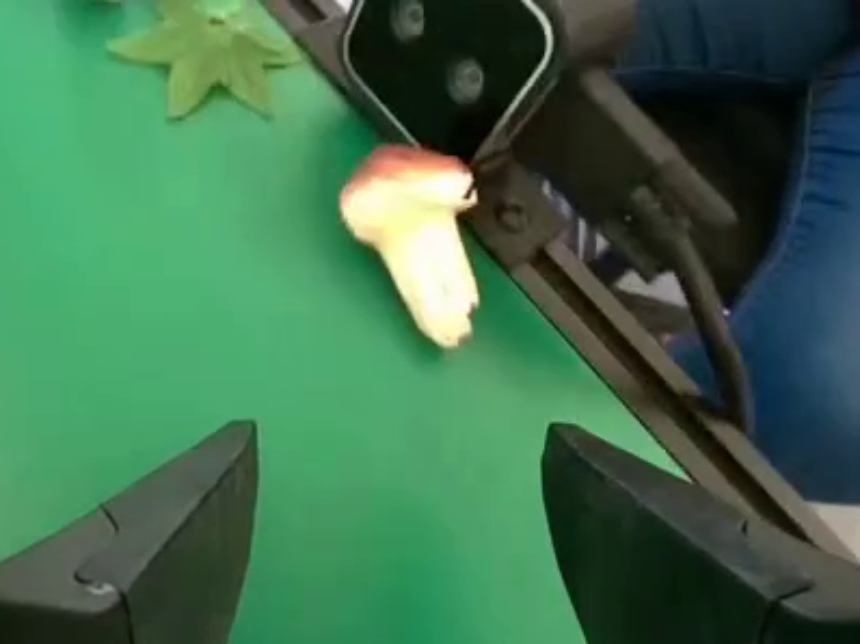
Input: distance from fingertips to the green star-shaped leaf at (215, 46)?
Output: About 10.9 cm
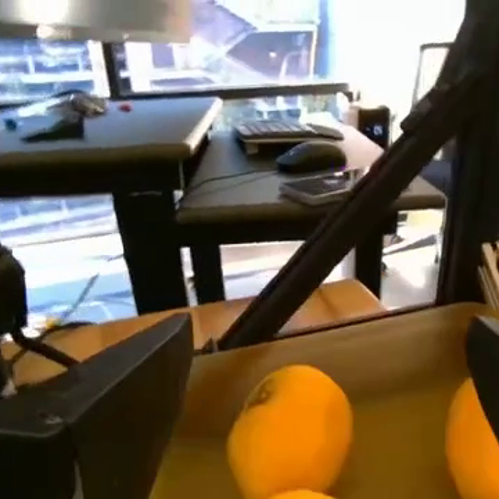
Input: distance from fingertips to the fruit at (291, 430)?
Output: About 14.5 cm
